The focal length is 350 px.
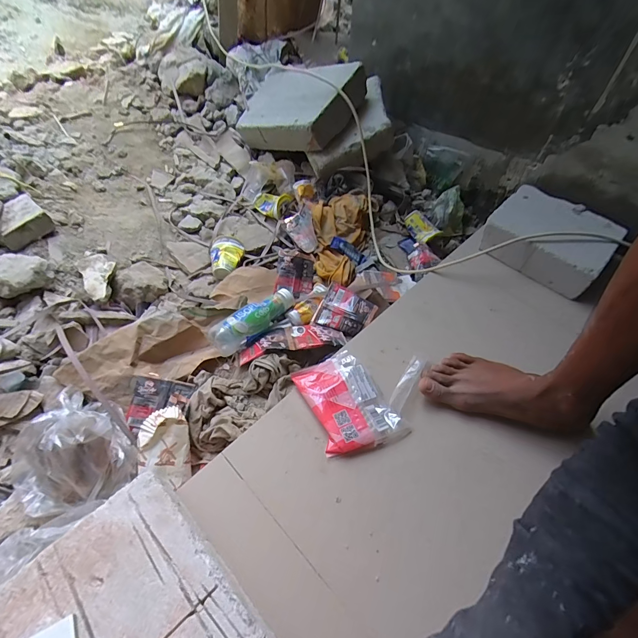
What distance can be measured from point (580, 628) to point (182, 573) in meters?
0.342

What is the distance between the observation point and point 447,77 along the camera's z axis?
0.747 meters

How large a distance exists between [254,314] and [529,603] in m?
0.523

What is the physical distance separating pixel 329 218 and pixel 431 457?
556 millimetres

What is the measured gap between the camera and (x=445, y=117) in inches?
33.67

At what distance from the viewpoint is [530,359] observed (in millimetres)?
613

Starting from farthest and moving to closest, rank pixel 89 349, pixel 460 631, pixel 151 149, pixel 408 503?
pixel 151 149 > pixel 89 349 > pixel 408 503 > pixel 460 631

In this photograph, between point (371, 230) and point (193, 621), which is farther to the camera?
point (371, 230)

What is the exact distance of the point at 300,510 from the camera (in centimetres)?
45.6

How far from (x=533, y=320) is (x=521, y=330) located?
36mm

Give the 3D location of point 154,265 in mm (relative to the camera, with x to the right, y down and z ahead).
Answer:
(-352, -114, 738)

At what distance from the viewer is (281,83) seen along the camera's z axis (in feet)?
2.760

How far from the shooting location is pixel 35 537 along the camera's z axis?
41.0 cm

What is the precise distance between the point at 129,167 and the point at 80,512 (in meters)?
0.797

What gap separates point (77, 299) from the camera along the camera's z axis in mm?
636

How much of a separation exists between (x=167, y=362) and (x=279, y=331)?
0.209 m

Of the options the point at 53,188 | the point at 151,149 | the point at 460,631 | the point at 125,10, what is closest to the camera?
the point at 460,631

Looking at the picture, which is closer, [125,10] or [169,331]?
[169,331]

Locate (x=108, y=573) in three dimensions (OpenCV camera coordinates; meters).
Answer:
(-0.214, 0.259, 0.351)

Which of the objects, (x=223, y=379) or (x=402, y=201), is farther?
(x=402, y=201)

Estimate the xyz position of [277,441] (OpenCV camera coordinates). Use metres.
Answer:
(-0.061, 0.180, 0.509)

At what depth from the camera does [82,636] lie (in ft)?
1.053

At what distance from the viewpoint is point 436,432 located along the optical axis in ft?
1.728
